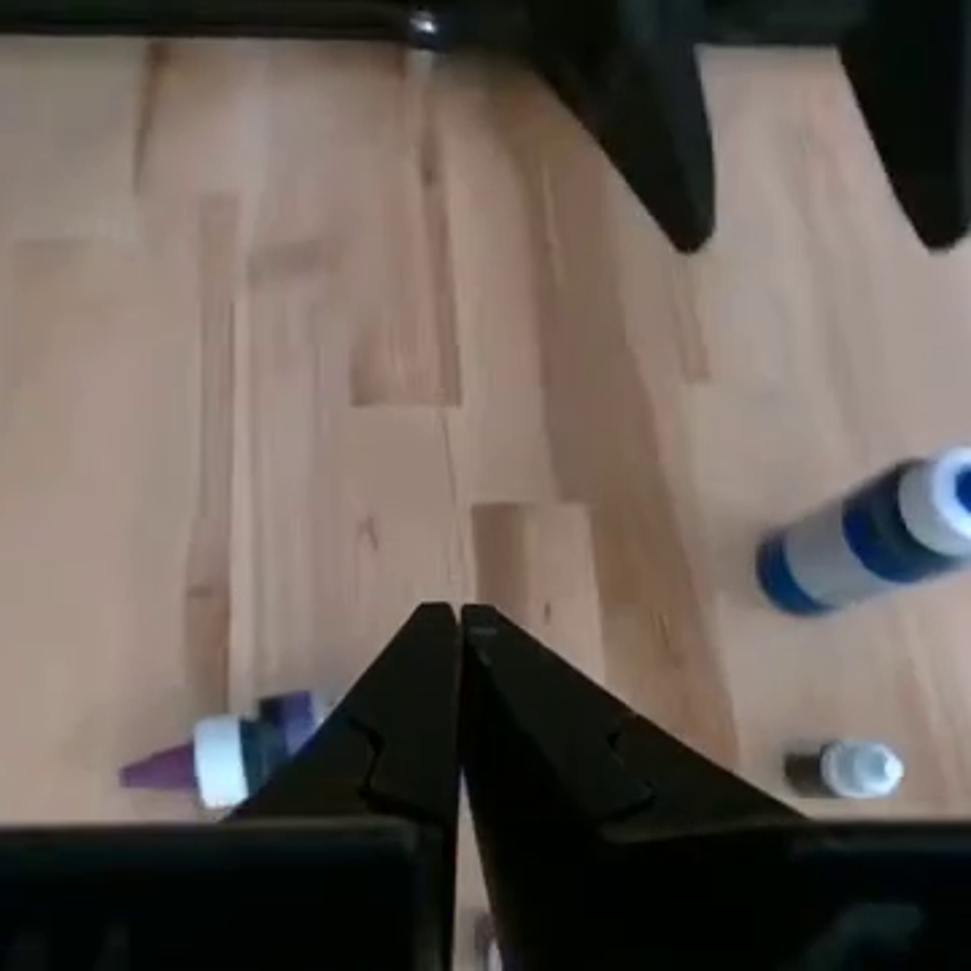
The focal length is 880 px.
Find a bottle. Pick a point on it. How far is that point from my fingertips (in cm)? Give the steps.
Where the fingertips would meet: at (471, 641), depth ≈ 10.9 cm
Bottle: at (934, 513), depth ≈ 24.0 cm
Ahead = object depth − fingertip depth = 24.0 − 10.9 = 13.1 cm
Right of the fingertips ≈ 14.0 cm
Down from the fingertips ≈ -1.2 cm
Straight-line distance = √(ahead² + right² + down²) = √(13.1² + 14.0² + (-1.2)²) = 19.2 cm
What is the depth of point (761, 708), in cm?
31.1
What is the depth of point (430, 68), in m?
0.40
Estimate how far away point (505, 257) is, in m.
0.37
